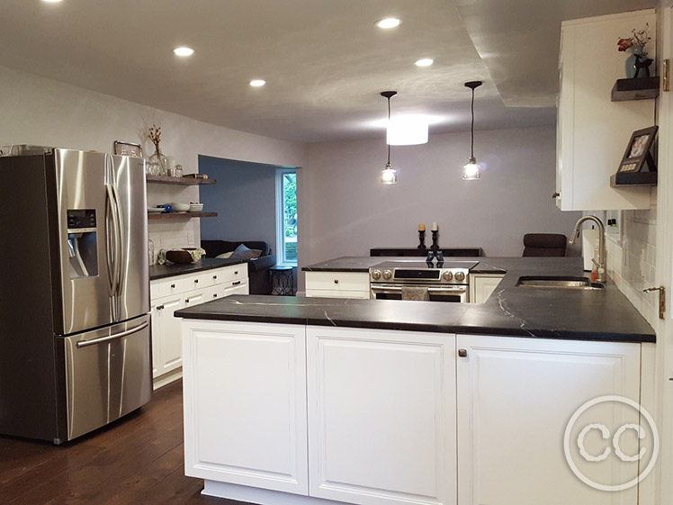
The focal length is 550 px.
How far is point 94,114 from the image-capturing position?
4.35 m

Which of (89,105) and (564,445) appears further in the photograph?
(89,105)

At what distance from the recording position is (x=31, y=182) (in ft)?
10.1

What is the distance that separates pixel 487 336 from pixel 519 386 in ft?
0.70

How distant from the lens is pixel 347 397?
2.24m

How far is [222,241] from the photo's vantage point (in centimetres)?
947

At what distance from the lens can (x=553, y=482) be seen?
1.99 meters

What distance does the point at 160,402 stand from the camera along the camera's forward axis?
12.8 feet

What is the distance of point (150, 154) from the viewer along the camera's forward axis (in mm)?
4996

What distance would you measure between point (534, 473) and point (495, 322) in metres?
0.56

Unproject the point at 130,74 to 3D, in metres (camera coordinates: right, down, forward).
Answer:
(-1.43, -1.23, 3.82)

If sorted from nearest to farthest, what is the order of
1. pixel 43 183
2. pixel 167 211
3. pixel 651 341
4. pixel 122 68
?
pixel 651 341
pixel 43 183
pixel 122 68
pixel 167 211

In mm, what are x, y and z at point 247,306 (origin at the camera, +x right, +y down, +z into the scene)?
(-410, 250, 2555)

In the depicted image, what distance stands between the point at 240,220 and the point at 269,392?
744cm

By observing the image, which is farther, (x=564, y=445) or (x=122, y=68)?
(x=122, y=68)

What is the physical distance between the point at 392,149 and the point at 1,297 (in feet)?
18.4

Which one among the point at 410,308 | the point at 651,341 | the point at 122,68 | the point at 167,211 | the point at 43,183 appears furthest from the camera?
the point at 167,211

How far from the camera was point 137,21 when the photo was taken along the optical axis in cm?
280

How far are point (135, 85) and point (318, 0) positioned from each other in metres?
2.10

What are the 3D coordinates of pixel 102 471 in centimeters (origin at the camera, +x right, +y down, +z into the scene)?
(-121, 113, 285)

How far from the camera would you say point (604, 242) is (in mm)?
3344

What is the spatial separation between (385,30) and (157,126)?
9.17 ft

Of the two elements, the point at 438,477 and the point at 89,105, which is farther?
the point at 89,105
